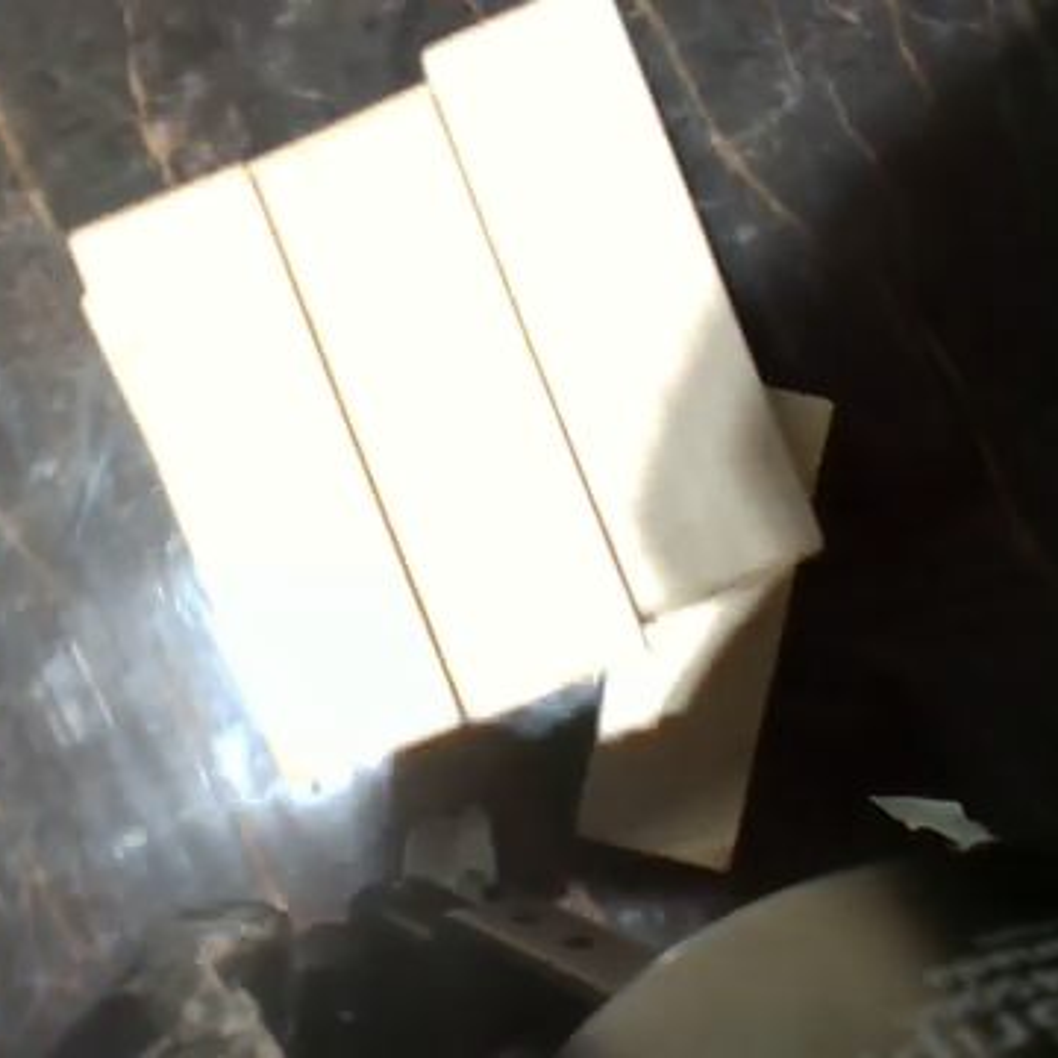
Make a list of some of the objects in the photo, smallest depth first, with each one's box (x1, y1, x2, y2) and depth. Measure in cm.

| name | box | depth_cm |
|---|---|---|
| light wooden block | [423, 0, 820, 617] | 16.5 |
| light wooden block | [250, 88, 644, 720] | 16.7 |
| light wooden block | [71, 168, 458, 782] | 17.0 |
| light wooden block | [579, 391, 832, 870] | 21.1 |

